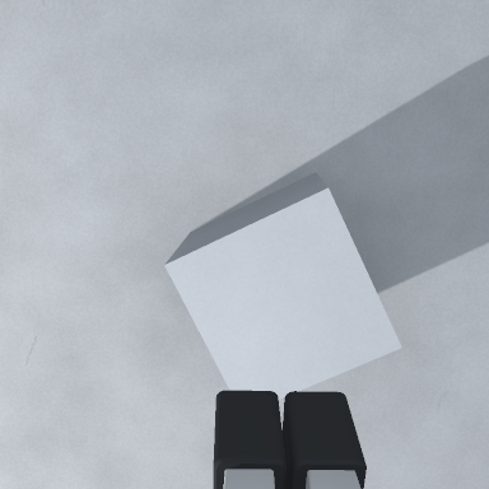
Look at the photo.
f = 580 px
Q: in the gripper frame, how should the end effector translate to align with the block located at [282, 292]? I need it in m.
0.004 right, then 0.004 up
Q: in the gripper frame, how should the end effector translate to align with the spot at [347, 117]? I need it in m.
0.028 right, then 0.038 up
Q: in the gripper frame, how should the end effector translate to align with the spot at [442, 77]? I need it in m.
0.056 right, then 0.050 up
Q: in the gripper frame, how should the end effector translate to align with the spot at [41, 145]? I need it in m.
0.070 left, then 0.028 up
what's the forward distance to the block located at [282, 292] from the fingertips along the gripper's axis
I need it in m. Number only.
0.047
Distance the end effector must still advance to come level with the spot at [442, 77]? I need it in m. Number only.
0.098
